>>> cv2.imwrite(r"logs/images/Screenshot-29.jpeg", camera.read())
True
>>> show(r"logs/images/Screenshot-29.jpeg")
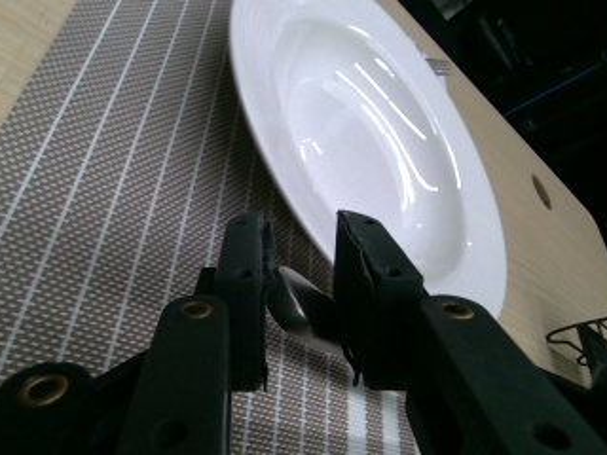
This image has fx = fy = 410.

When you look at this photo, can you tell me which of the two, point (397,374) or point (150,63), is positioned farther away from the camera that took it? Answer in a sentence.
Point (150,63) is the farther one.

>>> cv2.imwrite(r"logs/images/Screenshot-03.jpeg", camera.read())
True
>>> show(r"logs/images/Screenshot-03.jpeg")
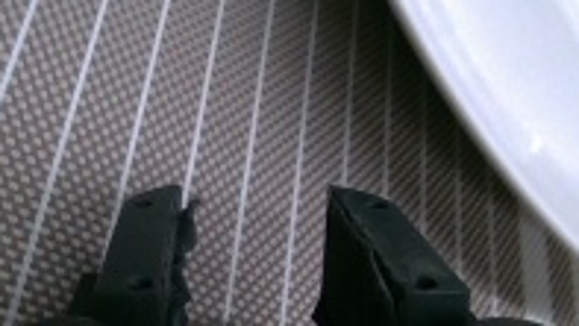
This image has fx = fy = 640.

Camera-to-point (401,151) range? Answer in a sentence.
I'd say 165 mm.

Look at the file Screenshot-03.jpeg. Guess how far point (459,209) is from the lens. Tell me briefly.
172 mm or so.

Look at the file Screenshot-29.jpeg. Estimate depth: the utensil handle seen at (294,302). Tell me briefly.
92 mm from the camera.

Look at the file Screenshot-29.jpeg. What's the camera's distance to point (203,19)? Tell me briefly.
About 195 mm.

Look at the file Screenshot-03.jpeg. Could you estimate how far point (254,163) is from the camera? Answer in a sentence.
The depth is 135 mm.

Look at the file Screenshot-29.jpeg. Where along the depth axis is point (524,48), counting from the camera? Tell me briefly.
Around 1055 mm.

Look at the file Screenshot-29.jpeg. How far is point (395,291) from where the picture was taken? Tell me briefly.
Roughly 79 mm from the viewpoint.

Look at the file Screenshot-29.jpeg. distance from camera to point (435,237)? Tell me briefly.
247 mm from the camera.

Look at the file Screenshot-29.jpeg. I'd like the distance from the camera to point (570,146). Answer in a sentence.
I'd say 1581 mm.

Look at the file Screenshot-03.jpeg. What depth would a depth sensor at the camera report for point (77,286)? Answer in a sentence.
It's 101 mm away.

